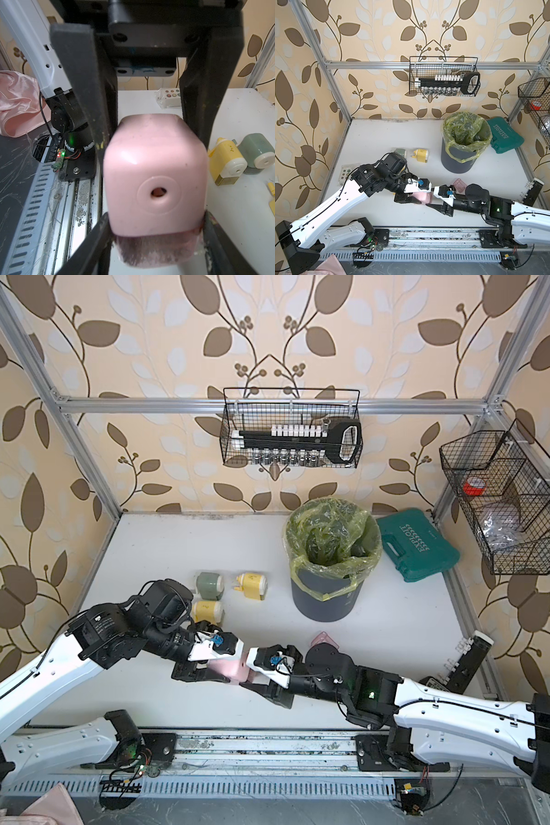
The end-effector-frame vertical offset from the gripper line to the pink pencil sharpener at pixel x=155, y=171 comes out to 4.2 cm up.
